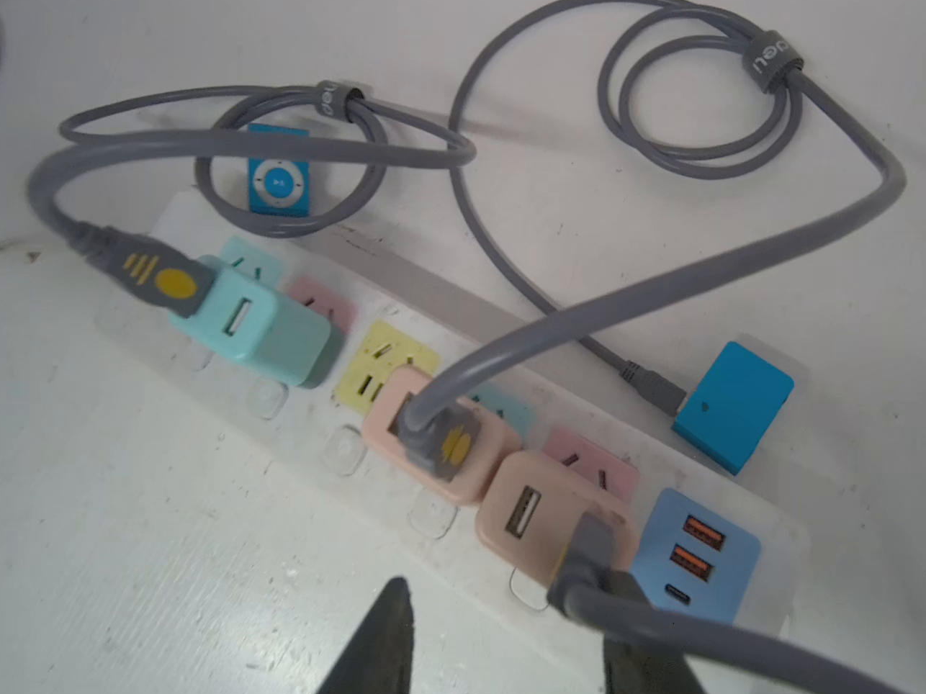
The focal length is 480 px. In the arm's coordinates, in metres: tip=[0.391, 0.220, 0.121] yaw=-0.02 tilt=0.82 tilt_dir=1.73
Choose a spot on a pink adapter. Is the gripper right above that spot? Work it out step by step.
Pink adapter: pixel (532, 516)
Spot straight below the gripper: (516, 582)
Error right in the image ≈ 0.005 m
Error up in the image ≈ 0.014 m
Image right, in the arm's axes = (cos(yaw), sin(yaw)) = (cos(-0.02), sin(-0.02)) = (1.000, -0.020)
Image up, in the arm's axes = (-sin(yaw), cos(yaw)) = (0.020, 1.000)
Move = error right · image right + error up · image up = 0.005 · (1.000, -0.020) + 0.014 · (0.020, 1.000) = (0.005, 0.014) m
Target = tip + move = (0.391, 0.220) + (0.005, 0.014) = (0.396, 0.234) m
Length of the move = √(0.005² + 0.014²) = 0.015 m
Lined up (within 0.02 m)? 0.015 < 0.02, so yes
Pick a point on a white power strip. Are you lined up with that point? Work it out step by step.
White power strip: pixel (268, 399)
Spot straight below the gripper: (516, 582)
Error right in the image ≈ -0.102 m
Error up in the image ≈ 0.053 m
Image right, in the arm's axes = (cos(yaw), sin(yaw)) = (cos(-0.02), sin(-0.02)) = (1.000, -0.020)
Image up, in the arm's axes = (-sin(yaw), cos(yaw)) = (0.020, 1.000)
Move = error right · image right + error up · image up = -0.102 · (1.000, -0.020) + 0.053 · (0.020, 1.000) = (-0.101, 0.055) m
Target = tip + move = (0.391, 0.220) + (-0.101, 0.055) = (0.290, 0.275) m
Length of the move = √((-0.101)² + 0.055²) = 0.115 m
Lined up (within 0.02 m)? 0.115 ≥ 0.02, so no
